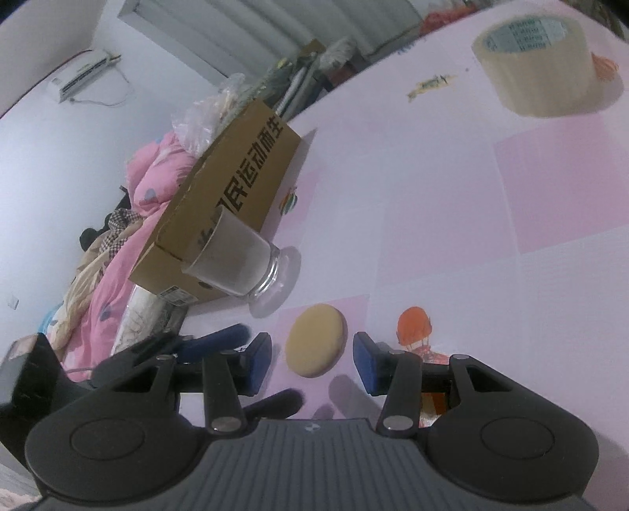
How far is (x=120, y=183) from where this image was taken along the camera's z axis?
2.170 metres

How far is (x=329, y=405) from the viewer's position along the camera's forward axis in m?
0.164

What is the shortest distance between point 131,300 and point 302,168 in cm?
38.9

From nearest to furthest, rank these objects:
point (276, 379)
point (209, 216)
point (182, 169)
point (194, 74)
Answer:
1. point (276, 379)
2. point (209, 216)
3. point (182, 169)
4. point (194, 74)

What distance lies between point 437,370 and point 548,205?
0.117 m

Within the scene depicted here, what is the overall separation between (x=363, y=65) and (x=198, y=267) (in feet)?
6.342

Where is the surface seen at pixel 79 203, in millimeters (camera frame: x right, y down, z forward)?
(-1981, -549, 1852)

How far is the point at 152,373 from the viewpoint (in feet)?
0.251

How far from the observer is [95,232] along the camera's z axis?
175.3 cm

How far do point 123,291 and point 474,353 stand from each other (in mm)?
671

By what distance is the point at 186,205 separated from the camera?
30.5 cm

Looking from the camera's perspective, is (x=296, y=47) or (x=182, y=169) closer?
(x=182, y=169)

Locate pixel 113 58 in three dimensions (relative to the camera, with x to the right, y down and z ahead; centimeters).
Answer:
(-221.0, -232.1, 203.2)

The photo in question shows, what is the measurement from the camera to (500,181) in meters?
0.152

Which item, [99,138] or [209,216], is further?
[99,138]

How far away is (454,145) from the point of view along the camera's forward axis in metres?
0.198

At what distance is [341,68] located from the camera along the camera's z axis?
49.90 inches
